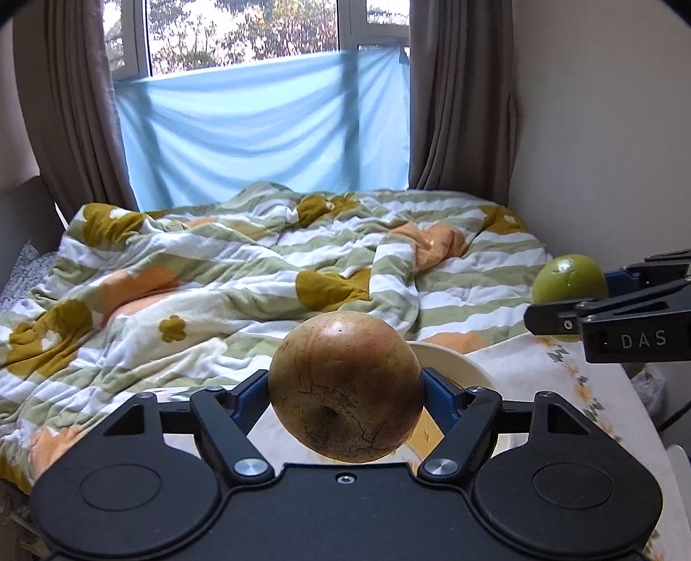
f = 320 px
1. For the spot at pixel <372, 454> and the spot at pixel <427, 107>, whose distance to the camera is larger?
spot at pixel <427, 107>
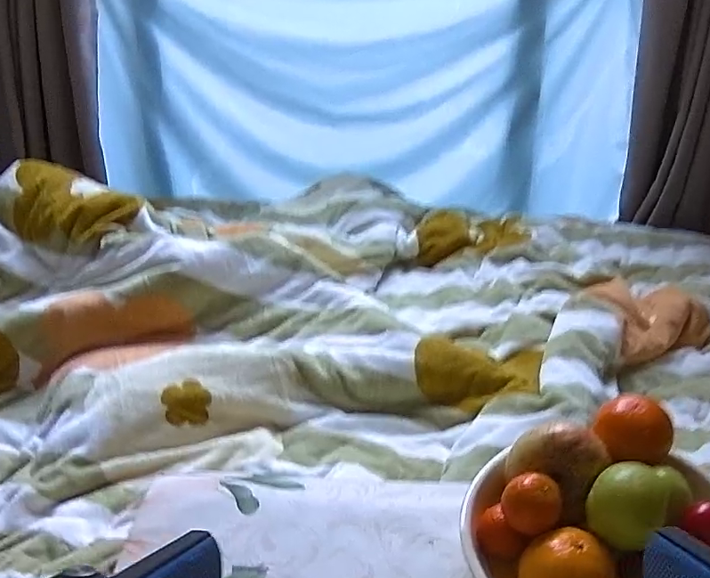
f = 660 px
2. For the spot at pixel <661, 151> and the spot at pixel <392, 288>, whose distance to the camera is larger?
spot at pixel <661, 151>
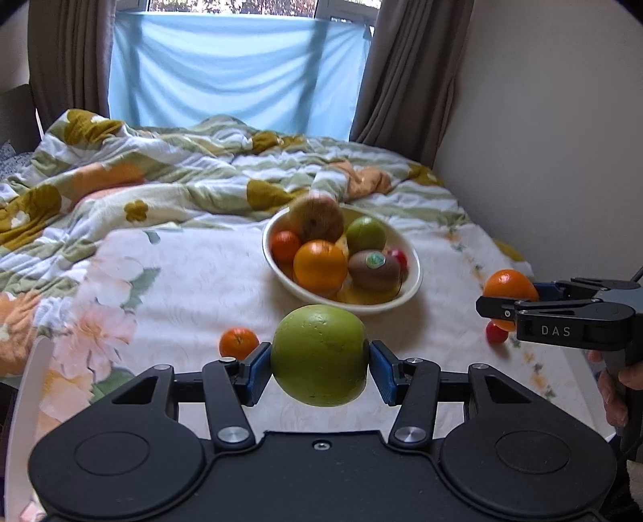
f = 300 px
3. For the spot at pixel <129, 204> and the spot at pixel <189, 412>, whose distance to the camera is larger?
spot at pixel <129, 204>
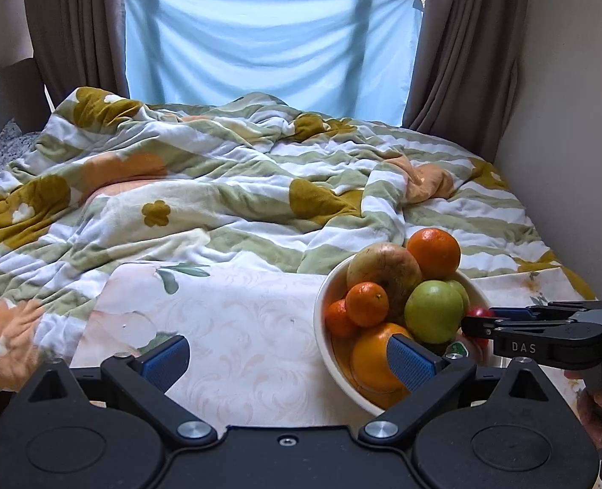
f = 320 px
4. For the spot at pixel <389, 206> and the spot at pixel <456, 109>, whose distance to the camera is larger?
spot at pixel <456, 109>
